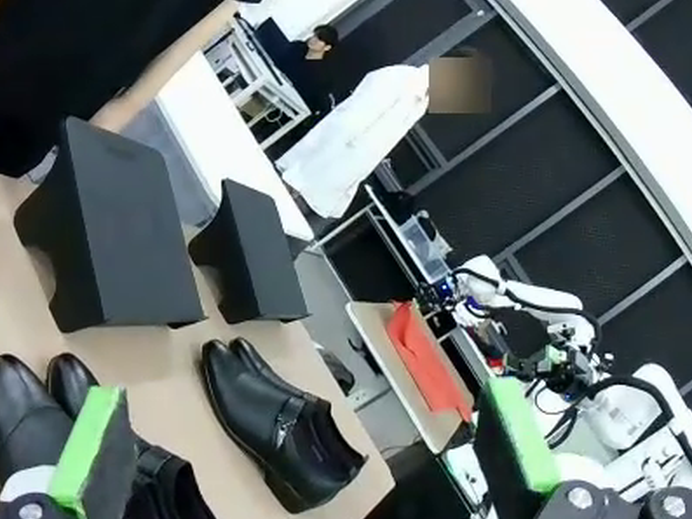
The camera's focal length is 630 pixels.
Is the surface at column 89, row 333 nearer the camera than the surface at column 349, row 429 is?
Yep
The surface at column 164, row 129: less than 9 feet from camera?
Yep
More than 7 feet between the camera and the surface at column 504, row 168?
Yep
